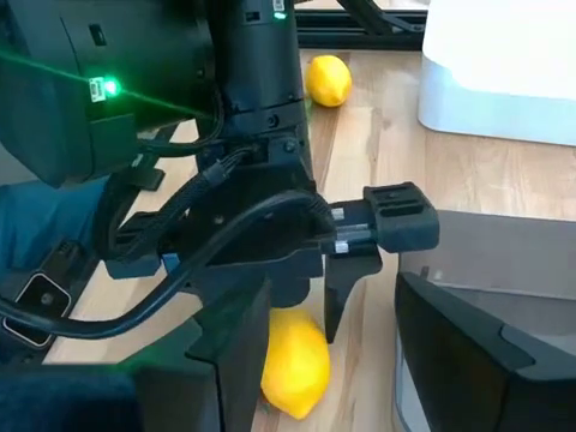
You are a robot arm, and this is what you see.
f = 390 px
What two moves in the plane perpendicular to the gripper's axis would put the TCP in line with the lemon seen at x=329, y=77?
right 0.019 meters; up 0.051 meters
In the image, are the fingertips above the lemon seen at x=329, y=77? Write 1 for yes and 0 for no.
0
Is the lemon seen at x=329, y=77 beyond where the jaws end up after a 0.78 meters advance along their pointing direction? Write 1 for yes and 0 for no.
0
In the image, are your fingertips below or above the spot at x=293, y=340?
above
